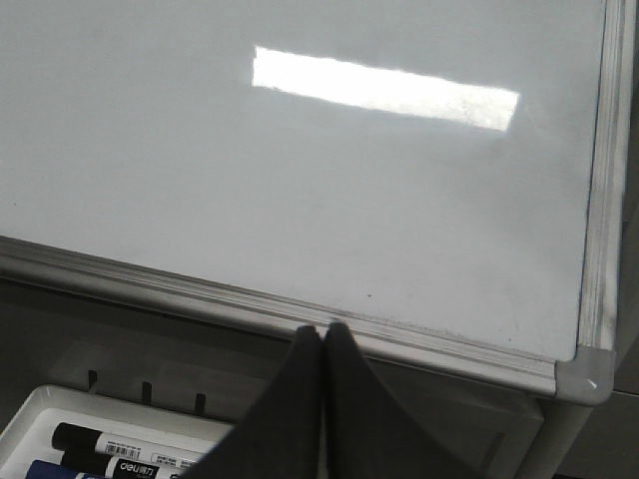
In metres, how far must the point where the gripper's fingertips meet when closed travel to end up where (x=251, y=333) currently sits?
0.19

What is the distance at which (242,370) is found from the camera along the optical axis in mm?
337

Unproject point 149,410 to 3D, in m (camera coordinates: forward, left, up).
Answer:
(0.372, 0.131, -0.137)

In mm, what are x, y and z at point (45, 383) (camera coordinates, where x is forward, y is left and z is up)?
(375, 212, -118)

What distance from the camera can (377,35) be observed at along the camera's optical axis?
0.31 meters

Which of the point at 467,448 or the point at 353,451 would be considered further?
the point at 467,448

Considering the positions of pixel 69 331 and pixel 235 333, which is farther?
pixel 69 331

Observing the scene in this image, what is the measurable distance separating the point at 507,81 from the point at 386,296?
154 mm

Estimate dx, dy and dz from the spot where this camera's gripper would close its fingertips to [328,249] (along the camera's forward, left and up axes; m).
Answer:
(0.161, -0.002, 0.020)

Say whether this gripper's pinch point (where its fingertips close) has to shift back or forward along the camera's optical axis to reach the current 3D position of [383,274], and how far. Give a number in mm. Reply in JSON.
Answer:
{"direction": "forward", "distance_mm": 159}

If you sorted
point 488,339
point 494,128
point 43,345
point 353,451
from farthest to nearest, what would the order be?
point 43,345 > point 494,128 > point 488,339 > point 353,451

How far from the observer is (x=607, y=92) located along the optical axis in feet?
0.99

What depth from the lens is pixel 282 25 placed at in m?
0.31

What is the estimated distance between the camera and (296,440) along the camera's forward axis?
70 millimetres

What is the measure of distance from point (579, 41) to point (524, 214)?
0.12 meters

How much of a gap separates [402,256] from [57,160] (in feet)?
0.68

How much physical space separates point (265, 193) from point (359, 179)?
2.22 inches

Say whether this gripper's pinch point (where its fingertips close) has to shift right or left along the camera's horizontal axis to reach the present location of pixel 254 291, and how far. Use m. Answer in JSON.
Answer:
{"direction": "left", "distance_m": 0.039}

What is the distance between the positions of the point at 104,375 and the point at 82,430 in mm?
44

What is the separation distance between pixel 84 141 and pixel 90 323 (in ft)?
0.38

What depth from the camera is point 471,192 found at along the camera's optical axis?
0.946ft

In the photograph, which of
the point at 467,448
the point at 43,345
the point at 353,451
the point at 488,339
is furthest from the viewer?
the point at 43,345

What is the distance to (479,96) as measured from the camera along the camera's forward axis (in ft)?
0.99

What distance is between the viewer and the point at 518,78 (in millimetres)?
304

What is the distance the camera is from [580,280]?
278 millimetres

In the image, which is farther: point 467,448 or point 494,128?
point 467,448

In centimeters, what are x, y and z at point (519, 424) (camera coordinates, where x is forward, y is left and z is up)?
(29.5, -11.7, -11.7)
